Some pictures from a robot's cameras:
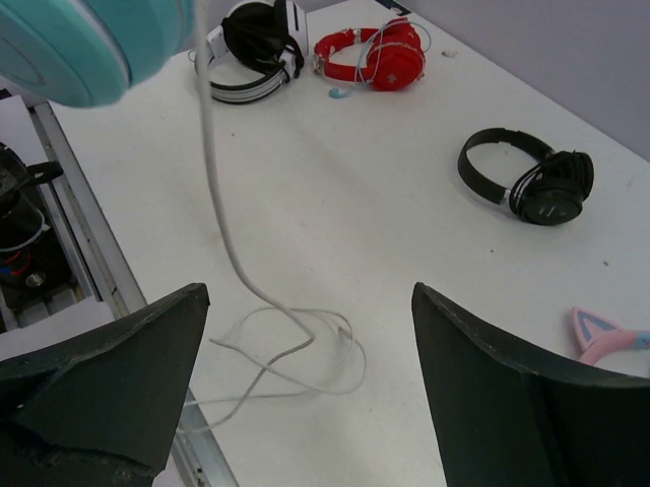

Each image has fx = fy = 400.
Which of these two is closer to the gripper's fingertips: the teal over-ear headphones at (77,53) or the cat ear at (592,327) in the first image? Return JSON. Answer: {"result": "teal over-ear headphones"}
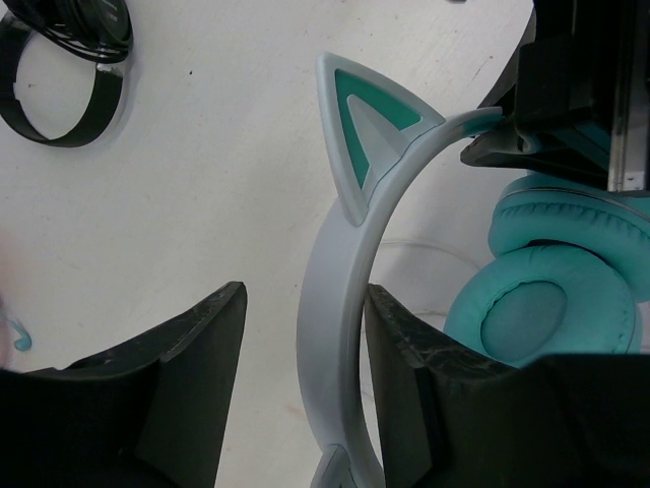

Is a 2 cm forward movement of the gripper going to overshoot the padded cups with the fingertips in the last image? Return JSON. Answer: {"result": true}
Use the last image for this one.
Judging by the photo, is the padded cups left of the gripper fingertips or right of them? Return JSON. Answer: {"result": "right"}
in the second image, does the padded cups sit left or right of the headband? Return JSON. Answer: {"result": "right"}
